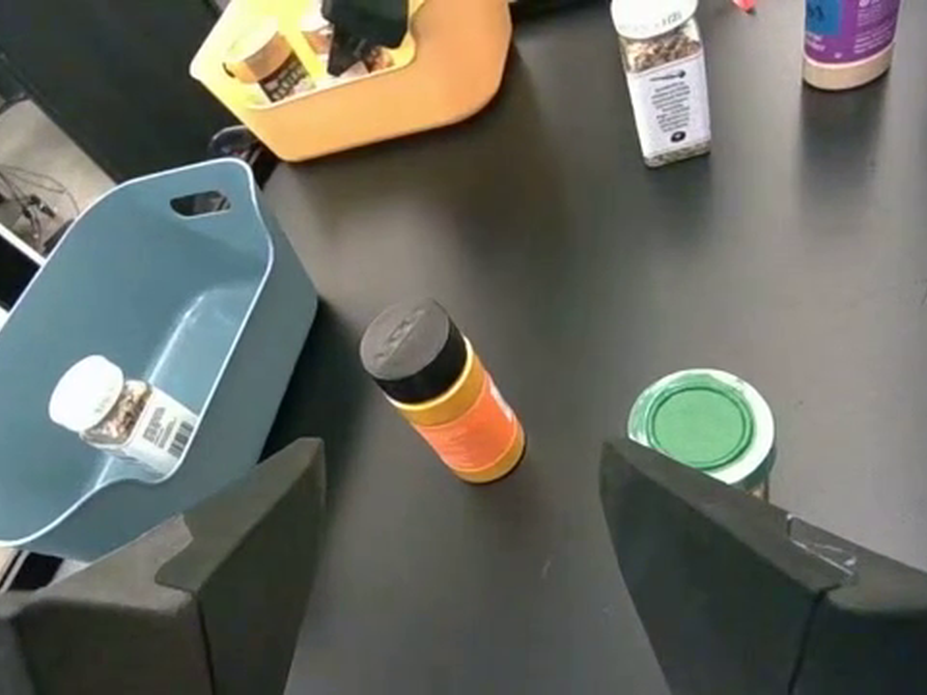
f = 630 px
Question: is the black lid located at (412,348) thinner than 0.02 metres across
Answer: nope

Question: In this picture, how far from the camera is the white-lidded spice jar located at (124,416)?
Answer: 0.376 metres

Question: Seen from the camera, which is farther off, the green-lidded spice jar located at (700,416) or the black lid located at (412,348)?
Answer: the black lid

